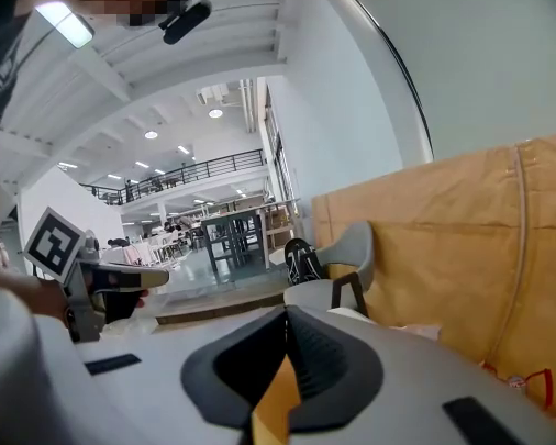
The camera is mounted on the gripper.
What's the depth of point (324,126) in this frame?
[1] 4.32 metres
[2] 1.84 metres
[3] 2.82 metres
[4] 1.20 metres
4
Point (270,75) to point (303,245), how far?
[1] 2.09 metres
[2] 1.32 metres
1
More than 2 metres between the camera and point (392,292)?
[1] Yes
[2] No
2
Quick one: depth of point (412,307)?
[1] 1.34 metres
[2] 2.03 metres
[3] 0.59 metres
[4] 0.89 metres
3
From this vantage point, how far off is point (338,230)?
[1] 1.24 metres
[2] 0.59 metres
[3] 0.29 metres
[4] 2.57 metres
1
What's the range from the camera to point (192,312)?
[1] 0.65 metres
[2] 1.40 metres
2
